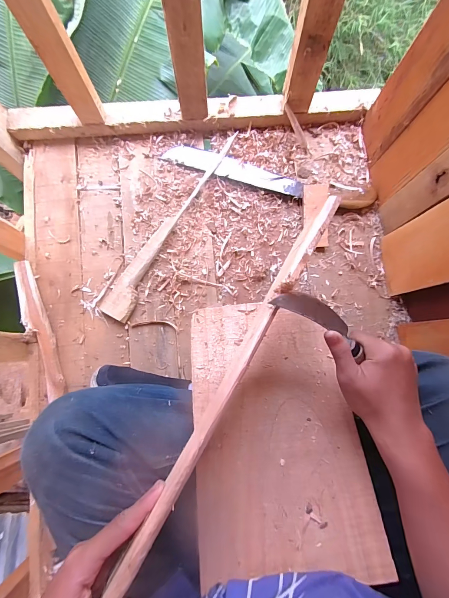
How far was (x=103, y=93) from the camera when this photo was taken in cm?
112.8

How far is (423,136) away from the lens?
451 millimetres

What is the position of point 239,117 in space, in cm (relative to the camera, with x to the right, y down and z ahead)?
(3.1, -36.7, 59.6)

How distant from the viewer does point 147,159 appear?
0.610 metres

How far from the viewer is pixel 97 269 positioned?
58.1 cm

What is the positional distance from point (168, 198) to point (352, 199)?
365mm

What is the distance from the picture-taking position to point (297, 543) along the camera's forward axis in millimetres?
318

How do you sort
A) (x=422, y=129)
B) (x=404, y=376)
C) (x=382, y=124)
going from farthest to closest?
1. (x=382, y=124)
2. (x=422, y=129)
3. (x=404, y=376)

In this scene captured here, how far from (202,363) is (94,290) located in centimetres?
30.0

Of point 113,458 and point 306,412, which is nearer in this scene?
point 113,458

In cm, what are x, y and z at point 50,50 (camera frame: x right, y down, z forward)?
(-25.8, -36.7, 43.6)

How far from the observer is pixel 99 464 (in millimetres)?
322

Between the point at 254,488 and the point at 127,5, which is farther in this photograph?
the point at 127,5

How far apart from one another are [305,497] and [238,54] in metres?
1.944

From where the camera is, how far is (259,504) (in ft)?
1.099

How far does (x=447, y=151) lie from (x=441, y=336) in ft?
0.880

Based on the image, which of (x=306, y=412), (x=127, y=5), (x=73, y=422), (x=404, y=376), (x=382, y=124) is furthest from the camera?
(x=127, y=5)

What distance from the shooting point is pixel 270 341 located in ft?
1.375

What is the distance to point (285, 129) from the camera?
613mm

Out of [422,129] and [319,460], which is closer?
[319,460]

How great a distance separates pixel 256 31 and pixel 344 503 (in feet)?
5.112

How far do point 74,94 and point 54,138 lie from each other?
4.59 inches

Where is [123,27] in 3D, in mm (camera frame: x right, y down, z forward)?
(-359, -964, 1048)
